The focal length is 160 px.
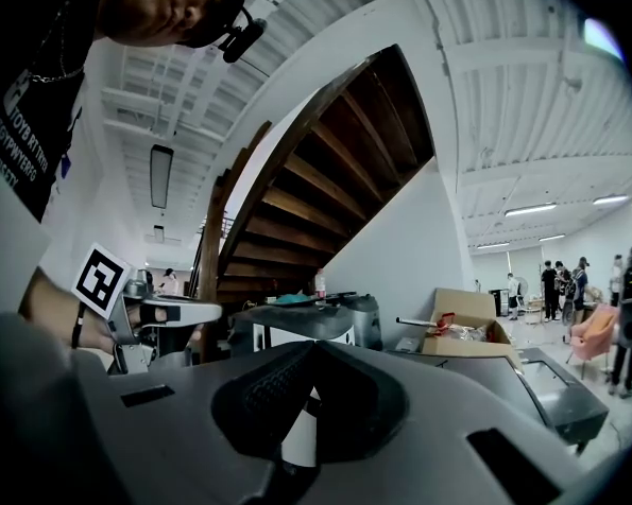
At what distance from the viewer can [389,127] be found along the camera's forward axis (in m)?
1.064

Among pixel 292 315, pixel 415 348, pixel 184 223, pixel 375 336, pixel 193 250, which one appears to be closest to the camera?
pixel 292 315

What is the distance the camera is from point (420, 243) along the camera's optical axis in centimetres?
147.3

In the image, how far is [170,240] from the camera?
3453mm

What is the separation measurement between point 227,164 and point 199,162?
49.9cm

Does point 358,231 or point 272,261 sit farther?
point 358,231

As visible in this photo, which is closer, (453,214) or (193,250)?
(453,214)

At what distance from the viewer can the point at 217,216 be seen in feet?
4.672

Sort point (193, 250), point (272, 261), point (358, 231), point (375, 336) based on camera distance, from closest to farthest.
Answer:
point (375, 336) → point (272, 261) → point (358, 231) → point (193, 250)

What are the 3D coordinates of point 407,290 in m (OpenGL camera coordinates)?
(0.937, -0.380, -1.487)

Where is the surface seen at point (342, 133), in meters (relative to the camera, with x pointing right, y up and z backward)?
(0.189, 0.867, -1.013)

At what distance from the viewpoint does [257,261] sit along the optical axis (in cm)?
158.2

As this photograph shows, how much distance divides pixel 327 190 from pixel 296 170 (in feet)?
1.093

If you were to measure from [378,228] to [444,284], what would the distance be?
0.908m

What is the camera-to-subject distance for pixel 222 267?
1326 millimetres

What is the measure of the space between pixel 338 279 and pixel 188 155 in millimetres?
2254

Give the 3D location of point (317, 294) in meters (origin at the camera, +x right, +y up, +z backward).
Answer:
(0.006, -0.263, -0.981)

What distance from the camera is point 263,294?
76.34 inches

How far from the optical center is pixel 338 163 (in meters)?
1.152

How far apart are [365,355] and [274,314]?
0.727 meters

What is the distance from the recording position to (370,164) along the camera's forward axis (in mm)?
1329

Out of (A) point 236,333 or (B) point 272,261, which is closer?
(A) point 236,333

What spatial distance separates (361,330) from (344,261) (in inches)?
36.58
